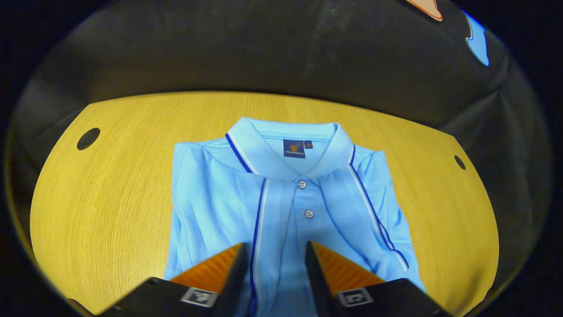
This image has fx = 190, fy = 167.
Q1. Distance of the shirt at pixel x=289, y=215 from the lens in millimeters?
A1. 151

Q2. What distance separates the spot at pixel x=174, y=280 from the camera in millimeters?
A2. 67

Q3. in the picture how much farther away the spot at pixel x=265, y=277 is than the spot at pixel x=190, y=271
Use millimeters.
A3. 29

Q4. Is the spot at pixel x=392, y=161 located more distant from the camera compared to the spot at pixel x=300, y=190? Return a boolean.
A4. True

